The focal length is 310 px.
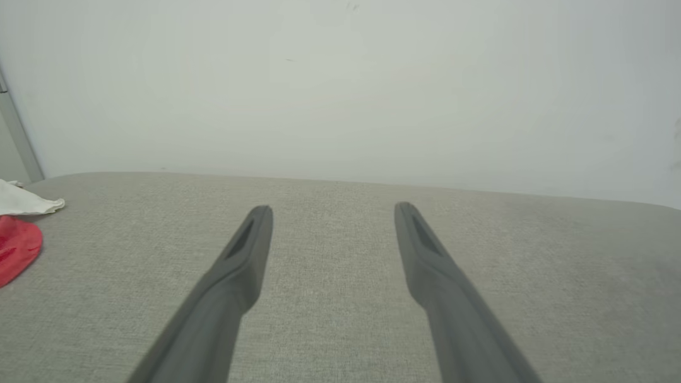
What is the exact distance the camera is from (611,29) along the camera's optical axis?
1.731 feet

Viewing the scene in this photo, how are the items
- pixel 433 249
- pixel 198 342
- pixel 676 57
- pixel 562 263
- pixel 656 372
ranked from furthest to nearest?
pixel 676 57 → pixel 562 263 → pixel 656 372 → pixel 433 249 → pixel 198 342

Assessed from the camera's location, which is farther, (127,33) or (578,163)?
(578,163)

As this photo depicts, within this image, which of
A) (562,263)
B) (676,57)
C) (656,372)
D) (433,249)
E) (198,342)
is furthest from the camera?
(676,57)

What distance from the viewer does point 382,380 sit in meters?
0.205

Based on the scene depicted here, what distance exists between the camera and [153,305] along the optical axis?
0.248 meters

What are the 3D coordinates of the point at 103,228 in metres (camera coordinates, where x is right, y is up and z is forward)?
(-0.260, -0.041, 0.335)

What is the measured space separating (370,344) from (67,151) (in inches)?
30.42

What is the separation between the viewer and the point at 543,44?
543 millimetres

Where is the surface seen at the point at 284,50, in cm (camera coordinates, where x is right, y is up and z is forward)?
(-10.2, 25.7, 55.7)

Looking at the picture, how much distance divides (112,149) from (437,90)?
0.681m

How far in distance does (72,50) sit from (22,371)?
23.65 inches

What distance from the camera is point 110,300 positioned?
250mm

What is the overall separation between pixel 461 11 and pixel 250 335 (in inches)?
23.00

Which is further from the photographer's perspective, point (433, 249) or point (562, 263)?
point (562, 263)

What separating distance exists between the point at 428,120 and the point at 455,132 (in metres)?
0.064

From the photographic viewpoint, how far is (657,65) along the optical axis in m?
0.553

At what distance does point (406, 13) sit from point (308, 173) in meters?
0.358

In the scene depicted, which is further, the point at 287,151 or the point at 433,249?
the point at 287,151

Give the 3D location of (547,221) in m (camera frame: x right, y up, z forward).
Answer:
(0.281, -0.040, 0.405)

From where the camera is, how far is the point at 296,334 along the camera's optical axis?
23.2 cm

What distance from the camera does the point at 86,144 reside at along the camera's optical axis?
25.53 inches

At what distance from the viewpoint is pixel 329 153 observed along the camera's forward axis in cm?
64.7
